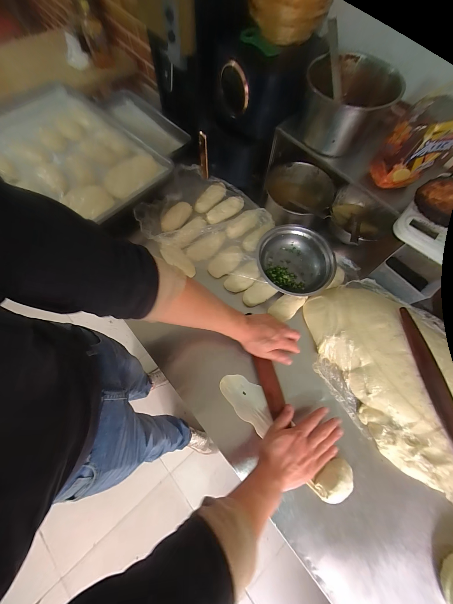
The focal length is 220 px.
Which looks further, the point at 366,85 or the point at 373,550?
the point at 366,85

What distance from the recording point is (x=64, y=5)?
134.2cm

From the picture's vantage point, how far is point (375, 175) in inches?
18.93

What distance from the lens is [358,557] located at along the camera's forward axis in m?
0.412

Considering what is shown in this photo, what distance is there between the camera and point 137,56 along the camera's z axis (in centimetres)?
118.8

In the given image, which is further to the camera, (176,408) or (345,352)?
(176,408)

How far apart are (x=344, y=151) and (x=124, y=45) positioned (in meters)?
1.564

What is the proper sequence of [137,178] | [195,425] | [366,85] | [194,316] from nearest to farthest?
[194,316]
[366,85]
[137,178]
[195,425]

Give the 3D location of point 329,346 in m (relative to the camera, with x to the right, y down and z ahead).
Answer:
(0.247, 0.107, 0.520)

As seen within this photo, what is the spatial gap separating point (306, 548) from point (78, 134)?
1.215 m

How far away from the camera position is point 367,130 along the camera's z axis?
1.637 ft

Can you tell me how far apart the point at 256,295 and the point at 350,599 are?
608 mm

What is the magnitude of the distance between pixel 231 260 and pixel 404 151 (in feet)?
1.384

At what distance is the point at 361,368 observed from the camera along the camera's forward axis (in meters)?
0.488

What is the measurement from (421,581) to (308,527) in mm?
217

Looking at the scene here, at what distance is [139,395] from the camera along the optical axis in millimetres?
1137

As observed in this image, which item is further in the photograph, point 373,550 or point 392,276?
point 392,276

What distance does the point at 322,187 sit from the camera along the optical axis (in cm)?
66.1

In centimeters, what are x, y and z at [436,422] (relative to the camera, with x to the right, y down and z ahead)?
(41.9, 24.1, 43.2)

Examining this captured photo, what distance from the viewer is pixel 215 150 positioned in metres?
0.690

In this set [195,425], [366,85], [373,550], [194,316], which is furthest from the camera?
[195,425]

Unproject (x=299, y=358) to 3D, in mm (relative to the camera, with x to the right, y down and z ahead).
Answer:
(281, 219, 836)

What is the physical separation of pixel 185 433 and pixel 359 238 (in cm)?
112.5
